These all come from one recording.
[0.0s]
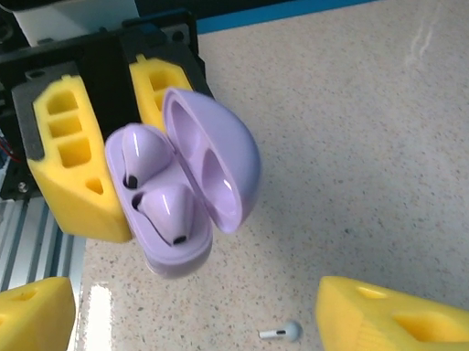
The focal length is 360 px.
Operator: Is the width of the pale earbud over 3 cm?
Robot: No
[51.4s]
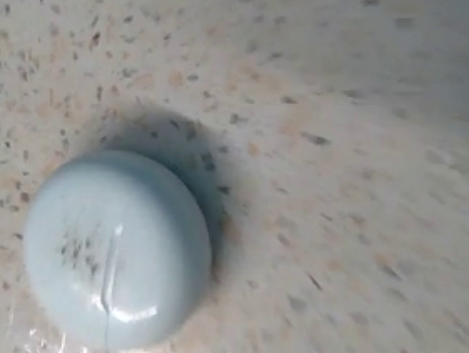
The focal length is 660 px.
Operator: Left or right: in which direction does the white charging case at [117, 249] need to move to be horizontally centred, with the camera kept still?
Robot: right
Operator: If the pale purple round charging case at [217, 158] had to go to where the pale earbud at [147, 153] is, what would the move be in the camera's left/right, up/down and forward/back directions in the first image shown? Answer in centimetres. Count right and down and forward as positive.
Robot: [-1.9, -0.1, 0.2]
